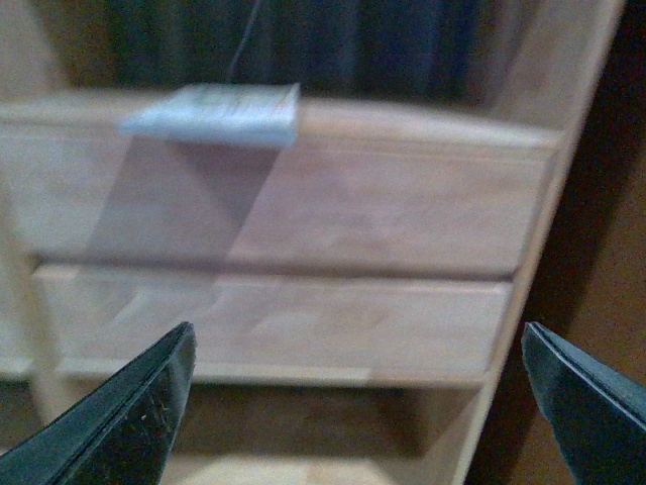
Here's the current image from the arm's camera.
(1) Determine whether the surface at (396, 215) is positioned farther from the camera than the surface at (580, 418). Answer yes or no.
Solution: Yes.
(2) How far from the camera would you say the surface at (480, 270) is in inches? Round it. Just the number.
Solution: 18
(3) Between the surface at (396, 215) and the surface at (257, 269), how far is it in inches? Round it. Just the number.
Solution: 6
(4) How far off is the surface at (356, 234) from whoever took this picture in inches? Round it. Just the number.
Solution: 17
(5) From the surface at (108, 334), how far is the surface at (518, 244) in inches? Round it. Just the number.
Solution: 19
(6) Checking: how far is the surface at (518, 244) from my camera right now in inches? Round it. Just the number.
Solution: 17
